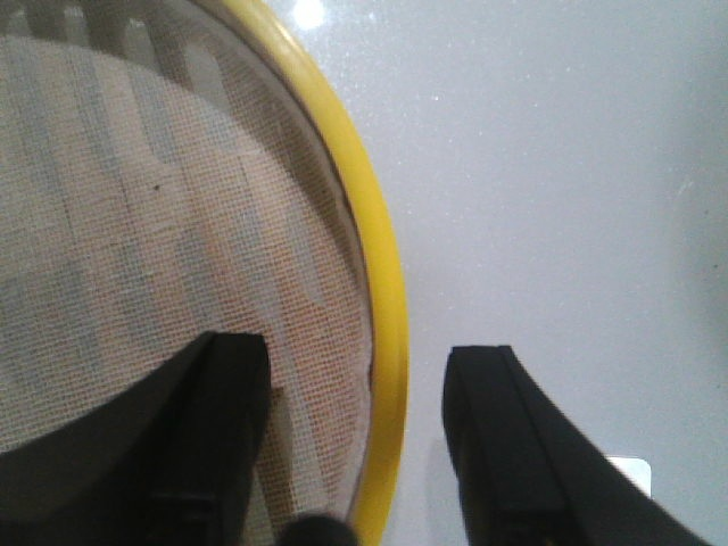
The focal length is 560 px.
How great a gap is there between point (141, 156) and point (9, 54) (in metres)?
0.05

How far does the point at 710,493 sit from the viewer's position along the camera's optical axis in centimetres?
17.6

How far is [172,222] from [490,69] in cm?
11.4

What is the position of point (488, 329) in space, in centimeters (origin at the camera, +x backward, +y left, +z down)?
(-17.8, -3.9, 2.6)

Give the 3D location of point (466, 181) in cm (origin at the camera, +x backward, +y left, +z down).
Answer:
(-18.3, -3.3, -2.2)

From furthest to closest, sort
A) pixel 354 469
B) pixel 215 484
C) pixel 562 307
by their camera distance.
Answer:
pixel 562 307 > pixel 354 469 > pixel 215 484

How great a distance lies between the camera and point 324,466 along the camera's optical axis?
14.4 cm

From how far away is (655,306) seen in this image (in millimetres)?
181

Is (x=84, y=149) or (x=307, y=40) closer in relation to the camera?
(x=84, y=149)

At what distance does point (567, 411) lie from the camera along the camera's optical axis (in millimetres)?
177

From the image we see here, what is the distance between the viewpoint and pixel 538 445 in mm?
83

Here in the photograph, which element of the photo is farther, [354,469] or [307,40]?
[307,40]

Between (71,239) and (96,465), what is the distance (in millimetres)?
96

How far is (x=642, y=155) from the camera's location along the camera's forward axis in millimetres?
186

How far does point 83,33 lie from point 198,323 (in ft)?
0.28

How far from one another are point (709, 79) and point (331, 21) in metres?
0.13

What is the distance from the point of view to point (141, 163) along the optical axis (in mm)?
150

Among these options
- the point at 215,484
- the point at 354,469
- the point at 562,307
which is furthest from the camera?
the point at 562,307

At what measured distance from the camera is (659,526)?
67 millimetres

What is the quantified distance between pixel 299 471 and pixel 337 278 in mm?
51

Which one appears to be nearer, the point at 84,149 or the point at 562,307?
the point at 84,149

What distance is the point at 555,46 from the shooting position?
0.620 ft

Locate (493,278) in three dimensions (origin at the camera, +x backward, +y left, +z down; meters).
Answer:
(-0.180, -0.041, 0.010)
